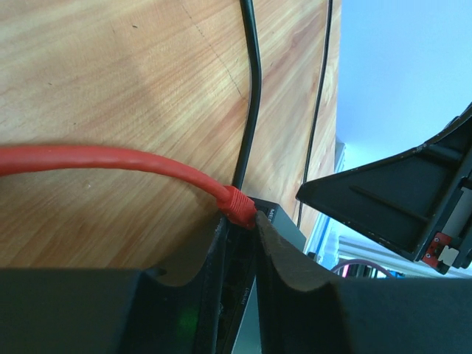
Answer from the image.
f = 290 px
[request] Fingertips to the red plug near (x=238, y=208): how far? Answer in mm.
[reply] Roughly 11 mm.
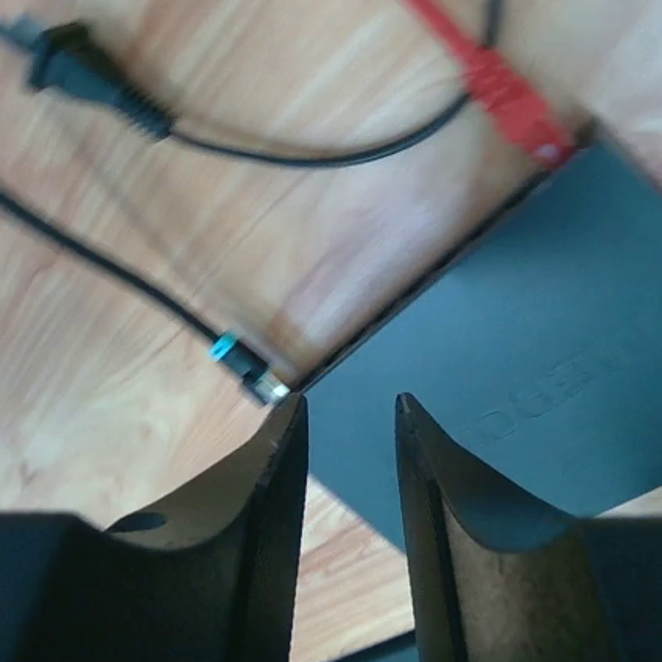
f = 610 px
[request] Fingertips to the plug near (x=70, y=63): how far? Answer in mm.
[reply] Roughly 130 mm.
